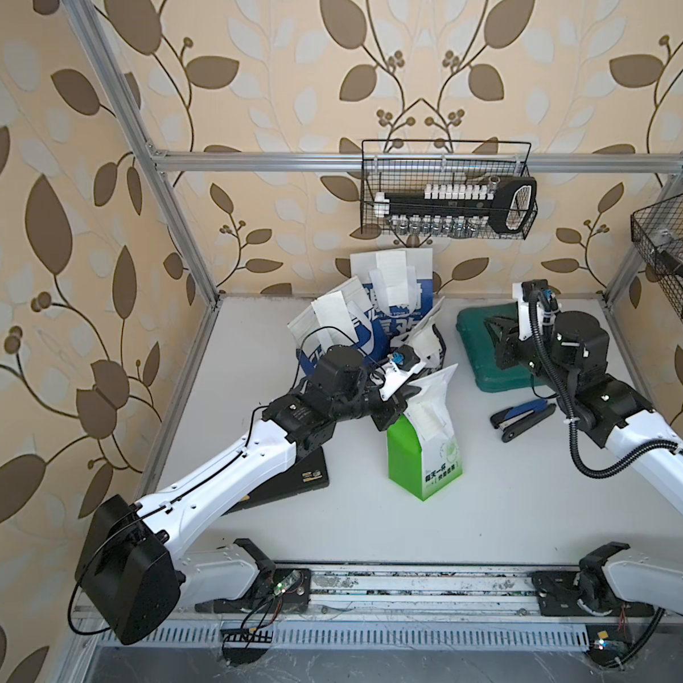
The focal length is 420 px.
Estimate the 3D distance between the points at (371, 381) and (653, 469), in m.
0.395
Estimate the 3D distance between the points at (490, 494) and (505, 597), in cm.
18.7
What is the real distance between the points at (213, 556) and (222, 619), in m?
0.254
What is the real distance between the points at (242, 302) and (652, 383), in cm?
114.9
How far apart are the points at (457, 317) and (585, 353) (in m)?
0.631
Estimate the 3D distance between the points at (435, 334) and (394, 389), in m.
0.327
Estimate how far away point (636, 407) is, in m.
0.541
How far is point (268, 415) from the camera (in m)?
0.557
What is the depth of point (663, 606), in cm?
55.7
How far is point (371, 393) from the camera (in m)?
0.661
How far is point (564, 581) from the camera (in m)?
0.761
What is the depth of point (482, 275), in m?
1.206
